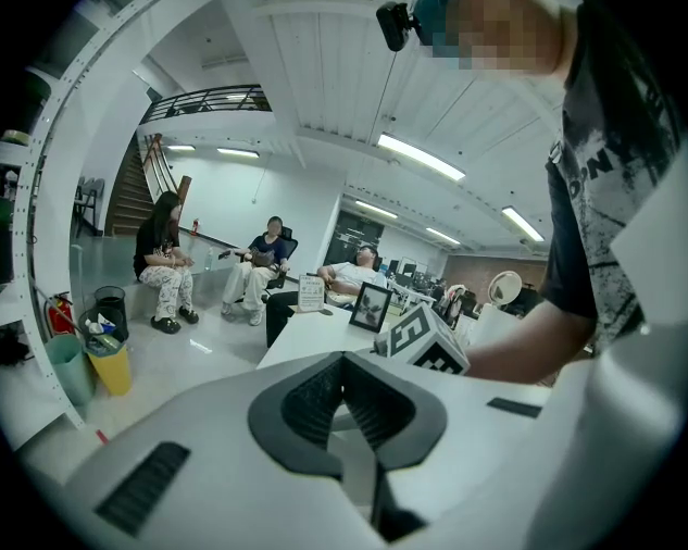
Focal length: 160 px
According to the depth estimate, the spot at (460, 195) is 2.44 m from the camera.
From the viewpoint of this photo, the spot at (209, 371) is 0.86 m away.
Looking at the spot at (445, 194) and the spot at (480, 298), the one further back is the spot at (480, 298).
